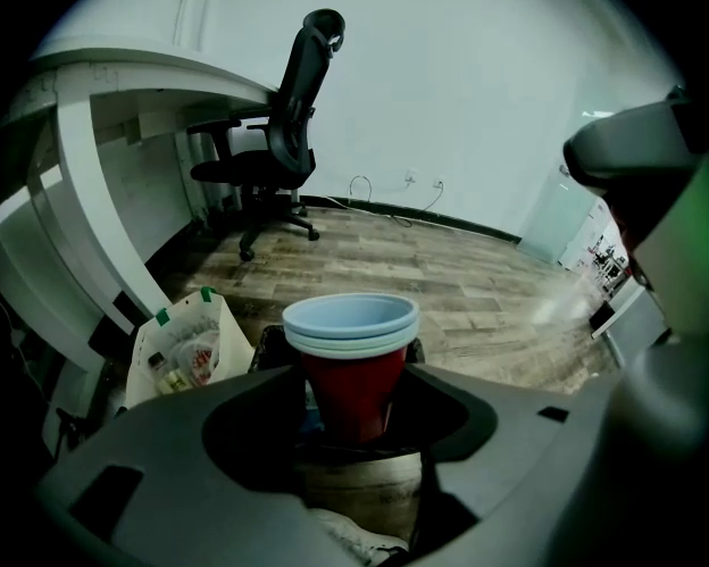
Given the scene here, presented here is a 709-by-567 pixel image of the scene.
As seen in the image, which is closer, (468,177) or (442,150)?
(442,150)

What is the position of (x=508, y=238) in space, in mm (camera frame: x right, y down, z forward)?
(1802, -531, 1579)

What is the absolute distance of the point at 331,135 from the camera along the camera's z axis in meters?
0.97

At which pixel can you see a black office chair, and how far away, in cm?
(275,152), 54.4 cm

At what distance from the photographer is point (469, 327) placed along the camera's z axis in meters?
0.68

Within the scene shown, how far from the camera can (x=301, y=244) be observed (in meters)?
0.94

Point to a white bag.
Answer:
(178,350)

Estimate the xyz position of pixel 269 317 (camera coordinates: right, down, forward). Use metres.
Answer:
(-0.316, 0.128, 0.596)

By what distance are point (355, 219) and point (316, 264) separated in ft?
2.00

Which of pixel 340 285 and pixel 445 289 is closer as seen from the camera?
pixel 340 285

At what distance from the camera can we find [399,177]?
1212mm

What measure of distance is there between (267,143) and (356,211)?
3.058ft

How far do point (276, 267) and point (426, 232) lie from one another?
1.14m

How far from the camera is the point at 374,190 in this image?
128.5 cm

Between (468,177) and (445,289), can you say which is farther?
(468,177)

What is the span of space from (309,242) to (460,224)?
144.3cm

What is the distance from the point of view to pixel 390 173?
3.896 ft

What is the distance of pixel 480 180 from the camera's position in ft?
3.87

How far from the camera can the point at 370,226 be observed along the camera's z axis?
1.22 m
